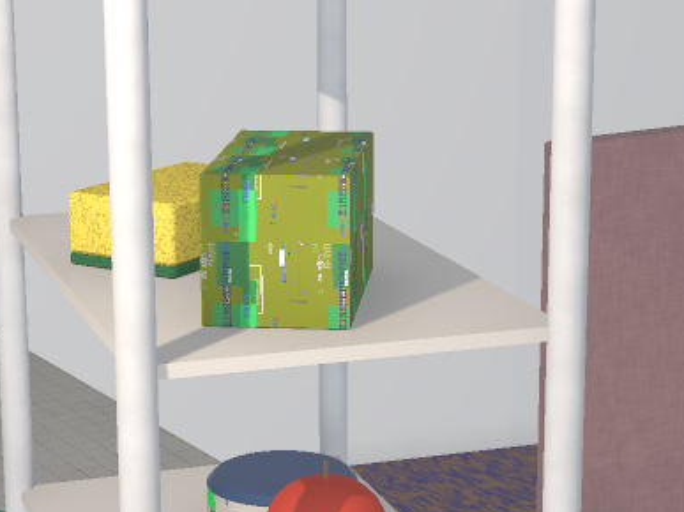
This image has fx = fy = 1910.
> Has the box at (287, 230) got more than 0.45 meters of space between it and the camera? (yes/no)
Yes
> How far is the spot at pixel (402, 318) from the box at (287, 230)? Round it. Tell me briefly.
approx 0.07 meters
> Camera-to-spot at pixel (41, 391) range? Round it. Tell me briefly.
The depth is 1.93 meters.
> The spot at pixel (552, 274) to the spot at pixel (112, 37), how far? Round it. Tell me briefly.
Approximately 0.23 meters.
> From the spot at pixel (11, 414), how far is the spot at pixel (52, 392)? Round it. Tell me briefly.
Best guess: 0.80 meters.
